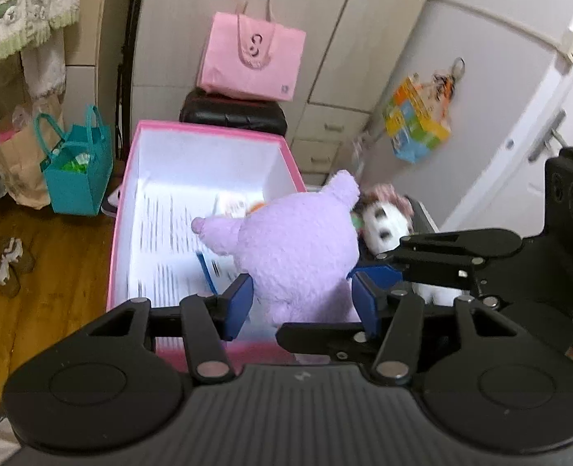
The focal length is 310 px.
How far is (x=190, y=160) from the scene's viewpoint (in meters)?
0.406

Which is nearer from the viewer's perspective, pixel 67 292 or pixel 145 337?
pixel 145 337

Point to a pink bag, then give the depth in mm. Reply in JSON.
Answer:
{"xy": [252, 58], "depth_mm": 858}

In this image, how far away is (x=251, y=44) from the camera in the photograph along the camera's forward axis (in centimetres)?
83.7

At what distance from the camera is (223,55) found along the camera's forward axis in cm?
82.5

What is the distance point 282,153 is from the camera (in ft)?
1.377

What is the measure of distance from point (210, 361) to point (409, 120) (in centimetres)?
108.4

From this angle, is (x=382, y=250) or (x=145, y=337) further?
(x=382, y=250)

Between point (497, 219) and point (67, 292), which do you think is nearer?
point (67, 292)

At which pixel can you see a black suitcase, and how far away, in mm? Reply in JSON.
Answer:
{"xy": [233, 114], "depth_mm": 917}

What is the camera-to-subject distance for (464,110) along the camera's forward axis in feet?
2.776

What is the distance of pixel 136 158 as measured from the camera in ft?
1.134

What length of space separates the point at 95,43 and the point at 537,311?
1305 mm

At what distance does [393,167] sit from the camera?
47.96 inches

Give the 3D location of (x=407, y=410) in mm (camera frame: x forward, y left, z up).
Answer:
(47, -22, -33)

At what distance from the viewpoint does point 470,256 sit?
0.171 metres

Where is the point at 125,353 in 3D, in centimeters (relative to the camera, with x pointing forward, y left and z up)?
(6.4, 4.0, -3.0)

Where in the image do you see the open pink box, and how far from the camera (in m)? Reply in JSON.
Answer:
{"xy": [133, 153], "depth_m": 0.308}

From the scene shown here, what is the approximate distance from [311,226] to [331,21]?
42.98 inches

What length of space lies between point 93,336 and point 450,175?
1.077 meters
